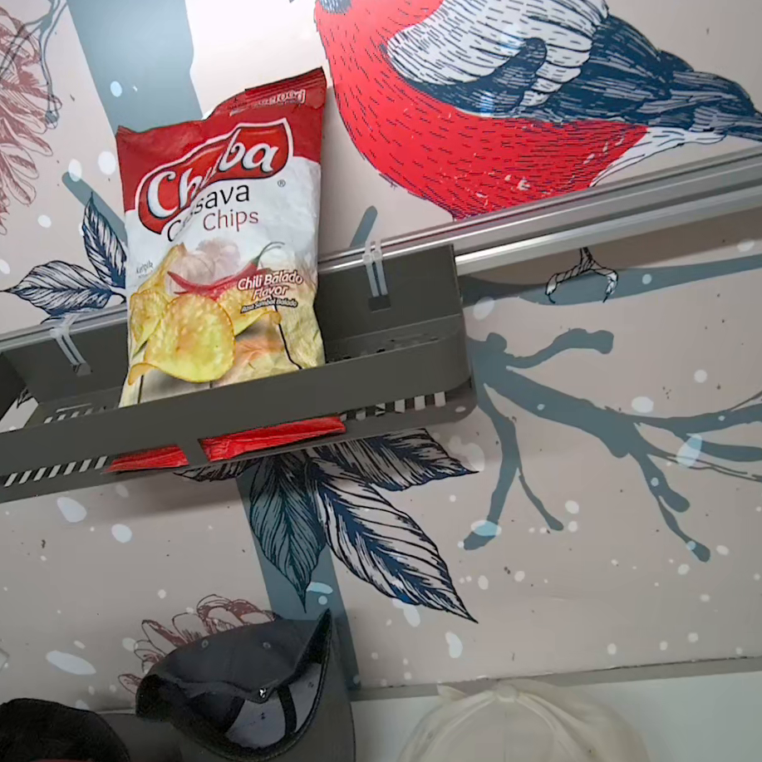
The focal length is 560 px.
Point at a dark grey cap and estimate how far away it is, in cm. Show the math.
Position in the image: (251, 692)
Edge pixels: (181, 755), (351, 723)
Span in the image = sqrt((351 - 181)**2 + (755 - 723)**2) = 173 px
Actual span ~ 16.5 cm
Depth = focal length * actual span / span in the image = 560 * 16.5 / 173 = 53.4 cm
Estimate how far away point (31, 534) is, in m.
0.658
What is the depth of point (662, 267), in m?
0.474
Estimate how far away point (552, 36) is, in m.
0.418
